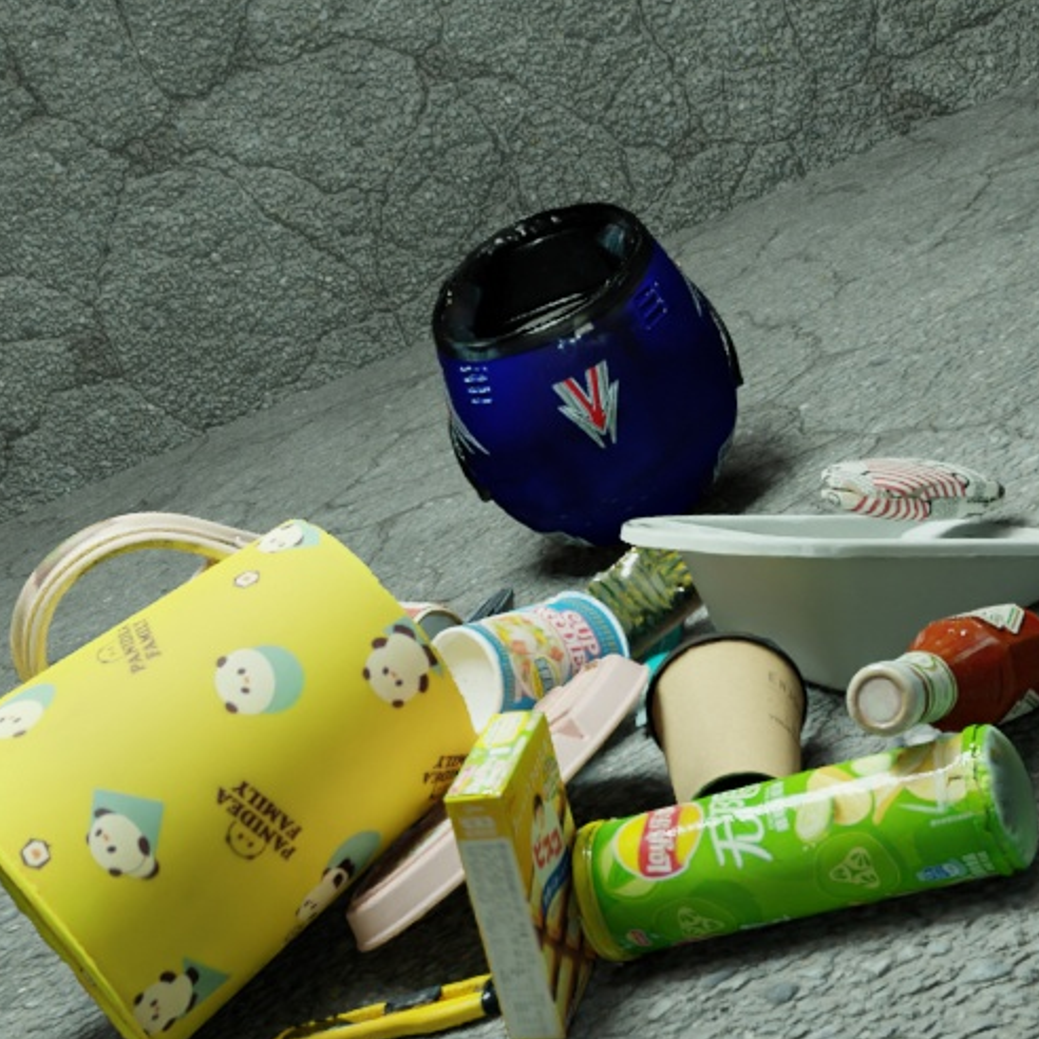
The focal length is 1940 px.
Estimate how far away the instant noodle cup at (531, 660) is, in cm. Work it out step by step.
Edge pixels: (456, 686), (610, 609)
Actual size across the view ≈ 11.0 cm
Size in the image = √((610 − 456)² + (686 − 609)²) = 172 px
Depth = focal length × actual size ÷ size in the image = 1940 × 11.0 ÷ 172 = 124.1 cm
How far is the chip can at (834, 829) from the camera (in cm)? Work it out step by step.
Edge pixels: (577, 893), (1033, 791)
Actual size across the view ≈ 22.4 cm
Size in the image = √((1033 − 577)² + (893 − 791)²) = 467 px
Depth = focal length × actual size ÷ size in the image = 1940 × 22.4 ÷ 467 = 93.1 cm
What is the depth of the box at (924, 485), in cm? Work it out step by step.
Edge pixels: (821, 482), (1002, 495)
Actual size across the view ≈ 11.7 cm
Size in the image = √((1002 − 821)² + (495 − 482)²) = 181 px
Depth = focal length × actual size ÷ size in the image = 1940 × 11.7 ÷ 181 = 125.4 cm
